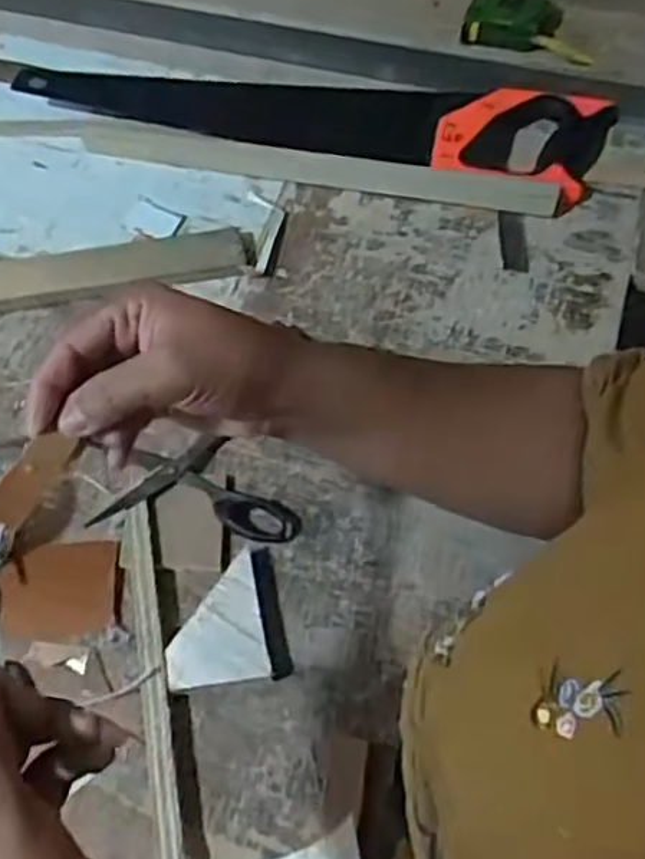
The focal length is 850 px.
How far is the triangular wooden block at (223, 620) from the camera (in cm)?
52.3
